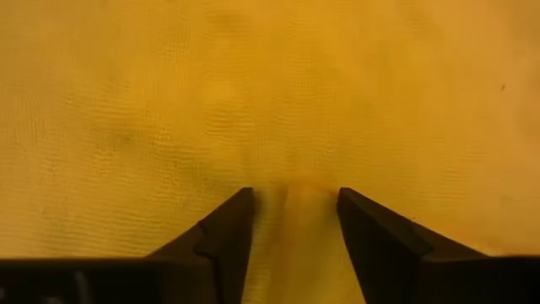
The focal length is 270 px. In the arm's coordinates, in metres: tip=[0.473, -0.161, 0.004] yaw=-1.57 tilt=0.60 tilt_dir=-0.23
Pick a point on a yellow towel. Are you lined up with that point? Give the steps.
Yellow towel: at (179, 100)
Spot straight below the gripper: (296, 202)
Offset right in the picture ≈ -0.049 m
Offset up in the picture ≈ 0.040 m
Picture right, in the arm's axes = (cos(yaw), sin(yaw)) = (cos(-1.57), sin(-1.57)) = (0.001, -1.000)
Picture up, in the arm's axes = (-sin(yaw), cos(yaw)) = (1.000, 0.001)
Move = offset right * picture right + offset up * picture up = -0.049 * (0.001, -1.000) + 0.040 * (1.000, 0.001) = (0.040, 0.049) m
Target = tip + move = (0.473, -0.161) + (0.040, 0.049) = (0.513, -0.112) m
Length of the move = sqrt(0.040^2 + 0.049^2) = 0.063 m
Lined up (within 0.02 m)? 0.063 >= 0.02, so no
